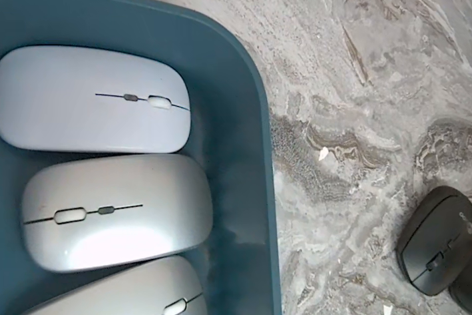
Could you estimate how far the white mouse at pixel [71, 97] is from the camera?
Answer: 24.8 centimetres
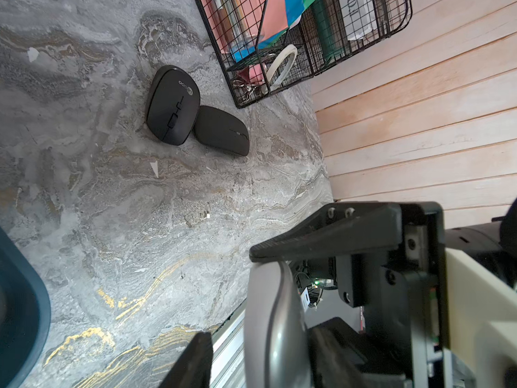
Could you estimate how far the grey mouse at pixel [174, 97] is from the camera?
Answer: 27.5 centimetres
